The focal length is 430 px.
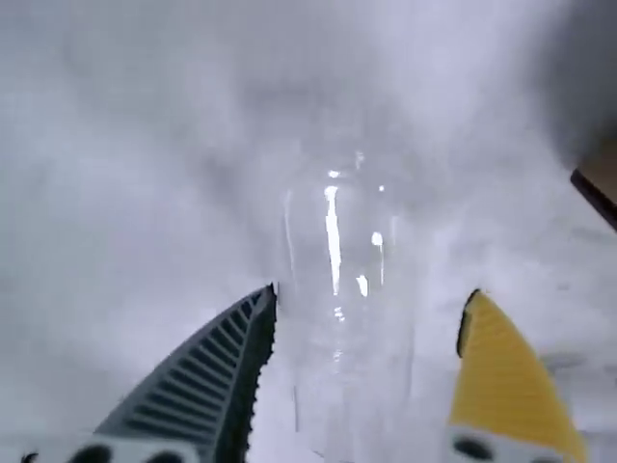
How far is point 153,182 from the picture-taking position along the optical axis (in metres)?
0.144

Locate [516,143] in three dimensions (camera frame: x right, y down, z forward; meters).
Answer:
(0.062, -0.027, 0.130)

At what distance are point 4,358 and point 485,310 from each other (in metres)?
0.195

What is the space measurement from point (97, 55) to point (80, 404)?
0.515 ft

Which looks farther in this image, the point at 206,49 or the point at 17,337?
the point at 17,337

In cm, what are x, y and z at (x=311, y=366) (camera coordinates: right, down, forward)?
(0.1, 5.6, 18.3)

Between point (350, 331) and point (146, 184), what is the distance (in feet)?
0.305

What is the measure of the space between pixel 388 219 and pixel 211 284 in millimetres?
70

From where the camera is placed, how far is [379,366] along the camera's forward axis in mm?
180

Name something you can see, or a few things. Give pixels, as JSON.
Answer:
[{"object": "clear bottle", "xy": [347, 290]}]

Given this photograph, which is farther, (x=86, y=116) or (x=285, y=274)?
(x=285, y=274)

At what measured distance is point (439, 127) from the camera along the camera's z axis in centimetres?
12.9

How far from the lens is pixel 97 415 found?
8.07 inches

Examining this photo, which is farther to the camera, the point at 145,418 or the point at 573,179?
the point at 573,179

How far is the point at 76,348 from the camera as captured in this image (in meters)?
0.183

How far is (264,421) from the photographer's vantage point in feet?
0.667

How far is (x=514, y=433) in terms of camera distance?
0.263 feet

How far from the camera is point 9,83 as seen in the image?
13.0 cm
